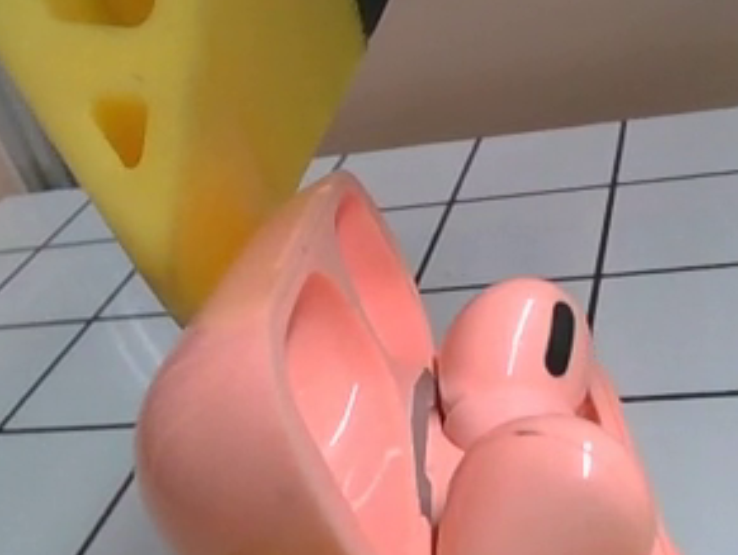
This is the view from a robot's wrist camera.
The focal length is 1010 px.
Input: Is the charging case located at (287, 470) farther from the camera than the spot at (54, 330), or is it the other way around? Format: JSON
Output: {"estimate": "spot at (54, 330)"}
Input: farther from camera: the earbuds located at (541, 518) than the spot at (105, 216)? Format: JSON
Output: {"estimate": false}
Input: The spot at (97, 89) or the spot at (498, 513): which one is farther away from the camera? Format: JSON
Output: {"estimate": "spot at (97, 89)"}
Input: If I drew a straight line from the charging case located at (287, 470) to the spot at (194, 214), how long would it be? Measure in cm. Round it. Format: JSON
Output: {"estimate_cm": 4}
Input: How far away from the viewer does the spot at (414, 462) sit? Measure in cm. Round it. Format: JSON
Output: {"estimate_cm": 8}
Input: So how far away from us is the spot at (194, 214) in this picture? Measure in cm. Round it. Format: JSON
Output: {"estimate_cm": 9}
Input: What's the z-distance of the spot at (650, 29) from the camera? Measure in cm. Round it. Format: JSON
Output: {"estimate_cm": 67}
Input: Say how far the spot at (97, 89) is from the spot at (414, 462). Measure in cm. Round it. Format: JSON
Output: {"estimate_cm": 4}
